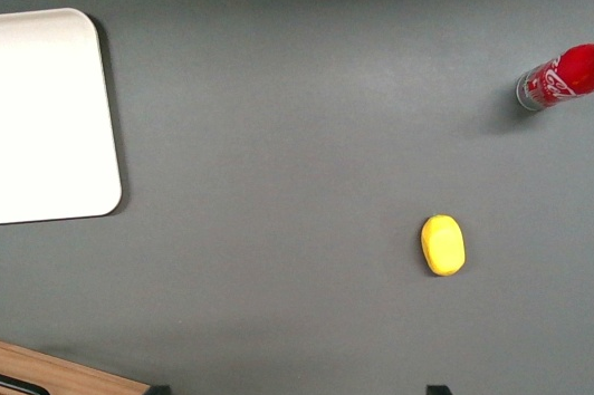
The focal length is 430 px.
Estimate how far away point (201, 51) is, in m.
0.556
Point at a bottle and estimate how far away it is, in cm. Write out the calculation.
Position in the image: (580, 71)
Edges: (570, 49), (591, 91)
Span in pixels = √((591 − 570)² + (91 − 49)²) = 47 px
True span ≈ 4.9 cm
Distance = focal length × true span / span in pixels = 430 × 4.9 / 47 = 44.8 cm
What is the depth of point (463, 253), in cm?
56.1
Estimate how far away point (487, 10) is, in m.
0.541
